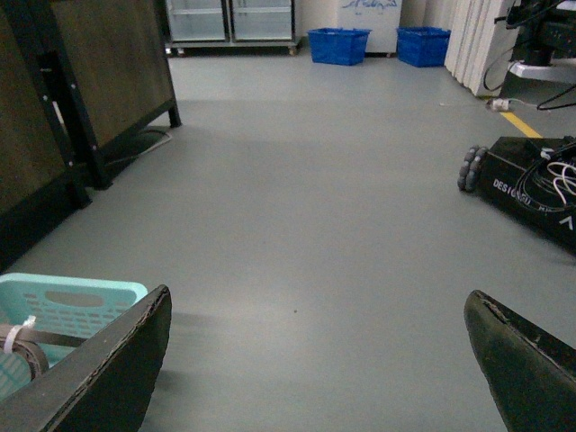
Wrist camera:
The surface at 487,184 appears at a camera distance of 1098 millimeters.
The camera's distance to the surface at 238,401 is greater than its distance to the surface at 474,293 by 523 millimeters.
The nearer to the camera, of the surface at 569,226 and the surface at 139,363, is the surface at 139,363.
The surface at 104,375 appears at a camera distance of 68 millimeters.
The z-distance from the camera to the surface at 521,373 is 78 millimeters.
